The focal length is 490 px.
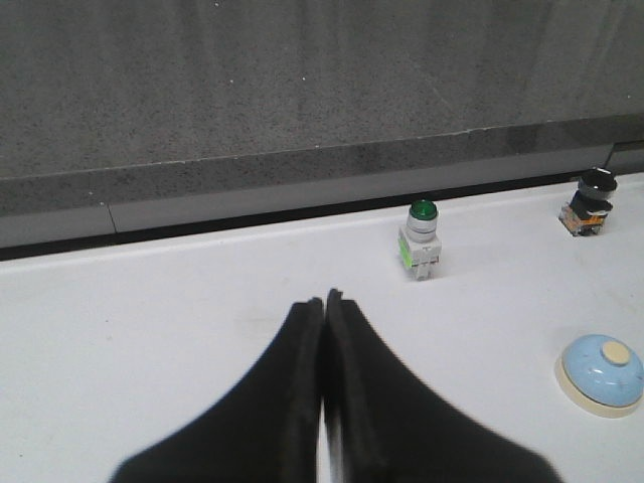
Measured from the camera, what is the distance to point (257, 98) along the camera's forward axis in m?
0.563

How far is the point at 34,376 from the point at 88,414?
2.41 inches

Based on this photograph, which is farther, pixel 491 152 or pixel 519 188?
pixel 519 188

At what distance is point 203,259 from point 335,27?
0.436 meters

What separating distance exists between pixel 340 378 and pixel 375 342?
0.037 feet

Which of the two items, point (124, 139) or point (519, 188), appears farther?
point (519, 188)

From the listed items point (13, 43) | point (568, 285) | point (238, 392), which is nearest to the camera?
point (238, 392)

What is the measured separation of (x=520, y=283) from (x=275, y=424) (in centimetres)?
46.4

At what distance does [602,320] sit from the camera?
453 millimetres

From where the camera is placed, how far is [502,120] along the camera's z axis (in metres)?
0.535

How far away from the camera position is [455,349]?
1.398ft

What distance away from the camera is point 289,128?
1.682ft

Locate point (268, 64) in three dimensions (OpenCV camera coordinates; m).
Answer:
(-0.070, -0.198, 0.636)

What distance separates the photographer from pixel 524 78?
616 millimetres

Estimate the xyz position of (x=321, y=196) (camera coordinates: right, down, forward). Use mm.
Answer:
(-1, -25, 539)

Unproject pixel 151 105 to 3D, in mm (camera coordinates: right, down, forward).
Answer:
(-188, -125, 543)

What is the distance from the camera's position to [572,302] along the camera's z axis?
1.535 ft

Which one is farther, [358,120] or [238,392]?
[358,120]

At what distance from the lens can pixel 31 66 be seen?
0.609m

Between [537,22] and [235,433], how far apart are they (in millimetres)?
864

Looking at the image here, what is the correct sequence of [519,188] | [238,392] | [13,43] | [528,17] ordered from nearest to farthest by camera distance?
[238,392]
[519,188]
[13,43]
[528,17]

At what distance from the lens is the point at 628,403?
0.365 metres

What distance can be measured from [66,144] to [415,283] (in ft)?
1.186
